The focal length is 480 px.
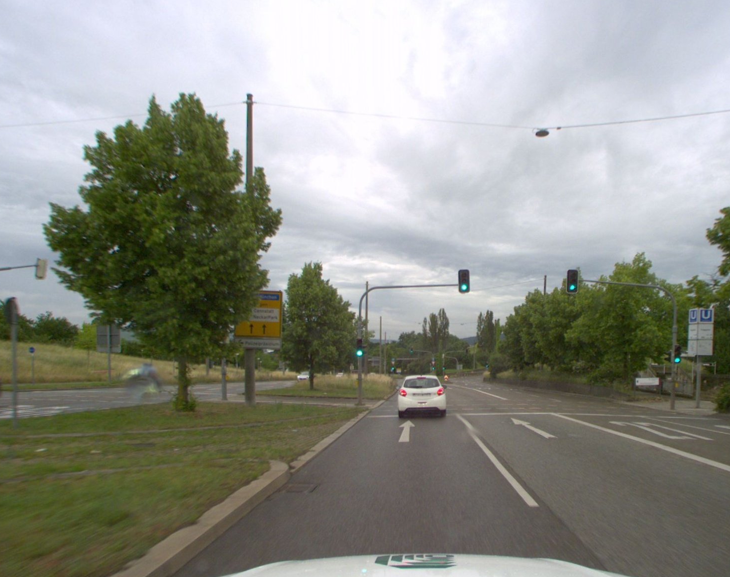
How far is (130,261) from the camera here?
606 inches

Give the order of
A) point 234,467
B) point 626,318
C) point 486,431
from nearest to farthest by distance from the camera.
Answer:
point 234,467 < point 486,431 < point 626,318

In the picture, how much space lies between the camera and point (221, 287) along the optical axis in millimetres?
14457

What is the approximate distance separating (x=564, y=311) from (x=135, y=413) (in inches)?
1291

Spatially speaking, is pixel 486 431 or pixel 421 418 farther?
pixel 421 418

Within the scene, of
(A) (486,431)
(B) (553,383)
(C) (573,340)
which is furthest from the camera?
(B) (553,383)

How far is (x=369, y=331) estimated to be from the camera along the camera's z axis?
50.7m

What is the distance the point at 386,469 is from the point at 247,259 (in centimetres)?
866

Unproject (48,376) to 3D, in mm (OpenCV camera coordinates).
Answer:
(-26090, 7410, 41931)

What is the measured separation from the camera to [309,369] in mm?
38583

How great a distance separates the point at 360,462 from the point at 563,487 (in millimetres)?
3520

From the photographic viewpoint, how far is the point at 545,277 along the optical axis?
55.0 metres

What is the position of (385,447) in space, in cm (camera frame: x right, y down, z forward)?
(43, 320, 950)

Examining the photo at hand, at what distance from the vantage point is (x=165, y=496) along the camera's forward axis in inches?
211

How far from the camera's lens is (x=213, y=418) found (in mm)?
13543

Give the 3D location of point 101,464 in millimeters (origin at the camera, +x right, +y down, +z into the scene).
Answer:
(-3978, 2649, 7383)

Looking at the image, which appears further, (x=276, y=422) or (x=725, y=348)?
(x=725, y=348)

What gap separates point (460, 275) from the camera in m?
22.1

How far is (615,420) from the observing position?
13.3 m

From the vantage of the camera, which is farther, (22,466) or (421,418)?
(421,418)

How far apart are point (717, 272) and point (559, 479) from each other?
1398 centimetres

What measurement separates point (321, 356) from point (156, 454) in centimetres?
2242

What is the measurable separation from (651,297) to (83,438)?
99.6 feet
